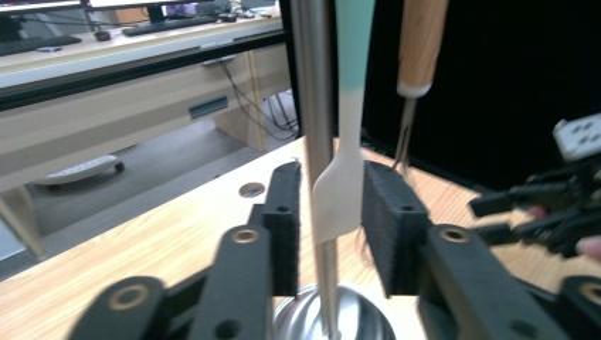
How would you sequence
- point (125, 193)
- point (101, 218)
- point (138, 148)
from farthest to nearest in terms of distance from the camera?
1. point (138, 148)
2. point (125, 193)
3. point (101, 218)

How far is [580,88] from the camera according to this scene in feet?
2.56

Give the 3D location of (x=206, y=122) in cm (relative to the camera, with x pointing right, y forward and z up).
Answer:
(-70.8, 229.8, 35.6)

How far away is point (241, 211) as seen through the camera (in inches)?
20.24

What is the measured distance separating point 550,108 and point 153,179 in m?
1.76

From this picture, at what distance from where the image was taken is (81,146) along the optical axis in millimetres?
1250

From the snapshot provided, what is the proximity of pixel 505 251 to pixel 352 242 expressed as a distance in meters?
0.20

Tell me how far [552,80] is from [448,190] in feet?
1.90

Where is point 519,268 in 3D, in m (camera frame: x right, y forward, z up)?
(0.272, 0.380, -0.122)

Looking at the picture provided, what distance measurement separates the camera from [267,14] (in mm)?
1635

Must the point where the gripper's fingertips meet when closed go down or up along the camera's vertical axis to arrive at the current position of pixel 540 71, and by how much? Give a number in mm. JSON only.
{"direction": "up", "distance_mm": 272}

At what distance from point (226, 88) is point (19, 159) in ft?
2.89

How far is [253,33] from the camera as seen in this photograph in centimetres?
150.2

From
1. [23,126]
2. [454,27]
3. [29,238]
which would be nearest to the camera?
[454,27]

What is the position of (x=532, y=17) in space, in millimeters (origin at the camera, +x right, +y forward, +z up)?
(589, 778, 389)

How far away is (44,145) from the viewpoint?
117.1 centimetres

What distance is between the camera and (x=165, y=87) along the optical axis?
1377 millimetres

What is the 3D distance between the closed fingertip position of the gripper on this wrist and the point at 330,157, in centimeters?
8.3

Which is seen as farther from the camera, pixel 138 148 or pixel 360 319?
pixel 138 148

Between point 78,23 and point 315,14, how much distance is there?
207.5cm

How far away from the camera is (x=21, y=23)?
4.966ft

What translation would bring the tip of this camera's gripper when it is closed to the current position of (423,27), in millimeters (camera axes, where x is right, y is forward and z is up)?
(46, 26, 72)

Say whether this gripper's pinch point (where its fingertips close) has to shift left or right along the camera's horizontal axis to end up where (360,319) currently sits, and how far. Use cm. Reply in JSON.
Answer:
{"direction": "right", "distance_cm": 5.6}

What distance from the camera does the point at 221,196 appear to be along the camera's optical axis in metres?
0.55

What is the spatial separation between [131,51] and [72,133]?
0.40 metres

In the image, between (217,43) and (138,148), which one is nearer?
(217,43)
